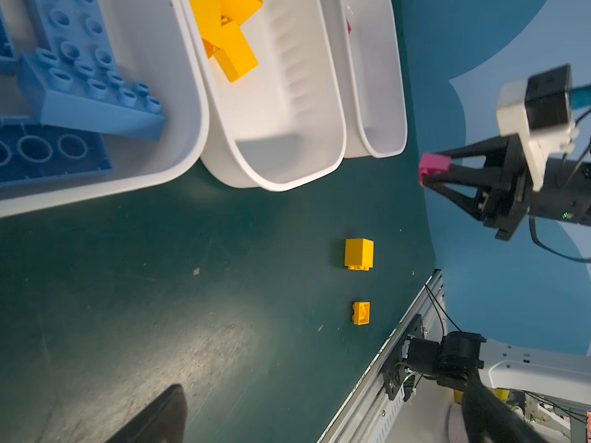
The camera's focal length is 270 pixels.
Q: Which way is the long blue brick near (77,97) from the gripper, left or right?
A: left
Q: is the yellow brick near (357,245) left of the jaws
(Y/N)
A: N
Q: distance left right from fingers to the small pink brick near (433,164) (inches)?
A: right by 5.0 inches
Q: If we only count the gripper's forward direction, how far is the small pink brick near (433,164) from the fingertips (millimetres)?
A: approx. 244 millimetres
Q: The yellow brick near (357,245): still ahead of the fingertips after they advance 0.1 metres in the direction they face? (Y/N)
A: Y
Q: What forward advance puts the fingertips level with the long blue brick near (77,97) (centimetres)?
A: approx. 10.0 centimetres
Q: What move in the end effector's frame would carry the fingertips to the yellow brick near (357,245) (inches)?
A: right by 2.1 inches, down by 4.5 inches, forward by 11.5 inches
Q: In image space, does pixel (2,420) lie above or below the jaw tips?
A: below
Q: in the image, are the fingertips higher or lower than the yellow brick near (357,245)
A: lower
